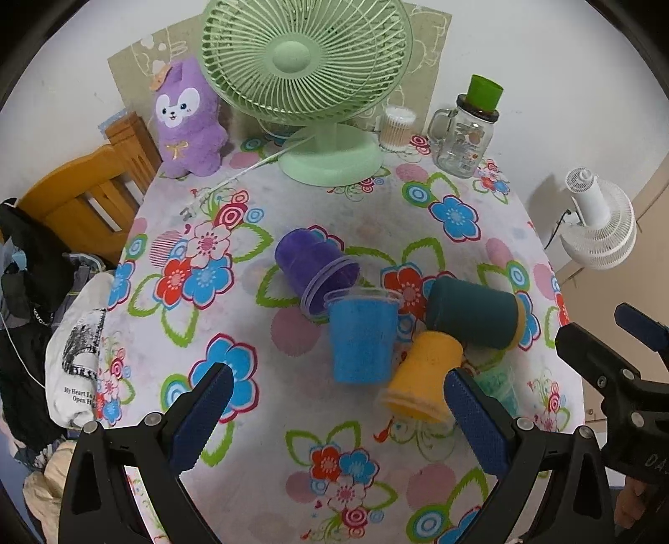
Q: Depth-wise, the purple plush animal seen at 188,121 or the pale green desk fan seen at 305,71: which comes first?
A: the pale green desk fan
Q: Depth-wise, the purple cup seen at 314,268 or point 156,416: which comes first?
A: point 156,416
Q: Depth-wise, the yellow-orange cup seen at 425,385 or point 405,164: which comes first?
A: the yellow-orange cup seen at 425,385
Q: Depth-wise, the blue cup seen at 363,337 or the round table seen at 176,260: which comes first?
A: the blue cup
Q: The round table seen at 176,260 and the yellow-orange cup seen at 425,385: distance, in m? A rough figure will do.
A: 0.34m
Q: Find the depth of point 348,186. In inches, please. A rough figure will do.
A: 14in
